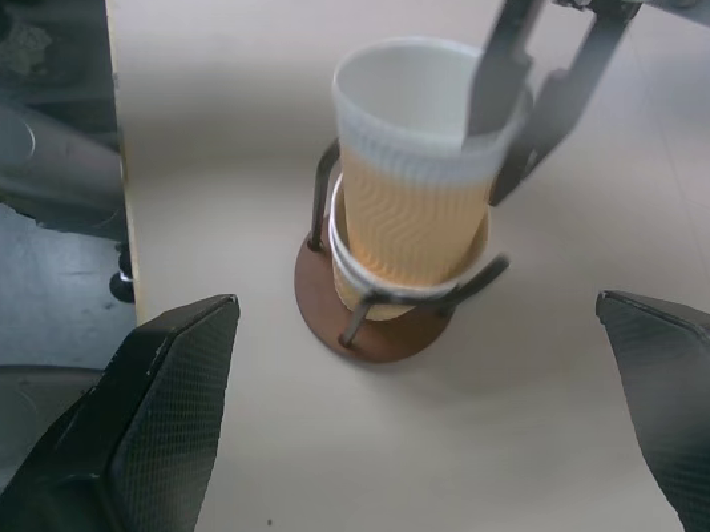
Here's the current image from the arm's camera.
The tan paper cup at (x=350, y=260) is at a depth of 248 mm.
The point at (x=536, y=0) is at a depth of 166 mm.
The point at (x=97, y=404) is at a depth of 64 mm.
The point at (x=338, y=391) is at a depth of 324 mm.
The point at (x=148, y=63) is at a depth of 351 mm.
